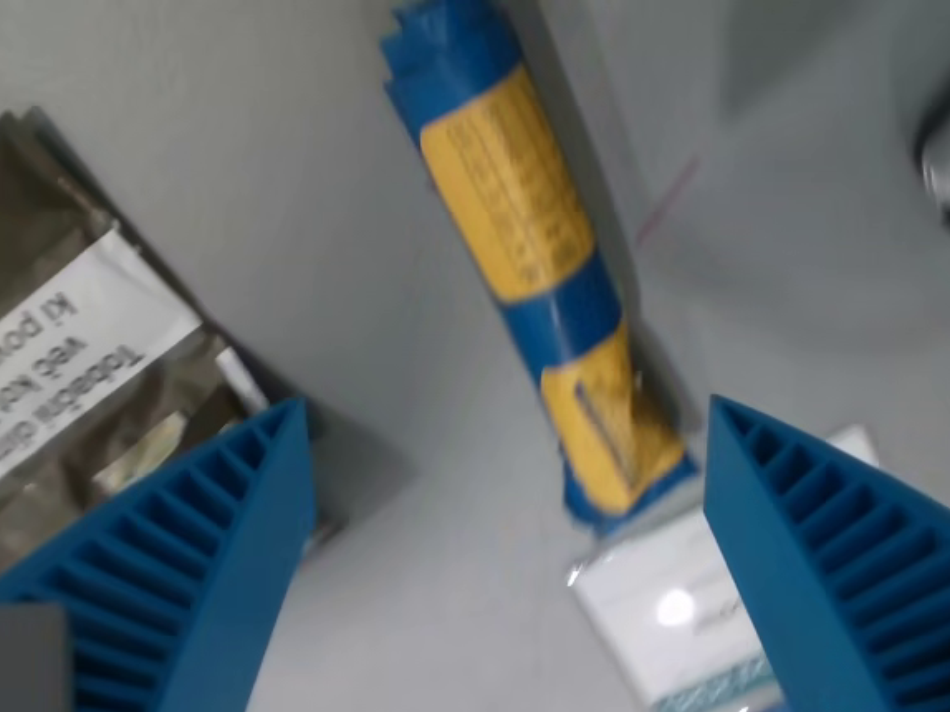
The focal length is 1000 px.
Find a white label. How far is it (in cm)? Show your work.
Location: (86, 331)
Opposite edges: (12, 310), (91, 408)
Span in the image = √((91 − 12)² + (408 − 310)²) = 126 px
Physical span ≈ 3.6 cm
Depth = focal length × physical span / span in the image = 1000 × 3.6 / 126 = 28.6 cm
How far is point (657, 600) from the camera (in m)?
0.335
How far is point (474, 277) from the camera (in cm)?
29.3
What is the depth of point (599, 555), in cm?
32.9
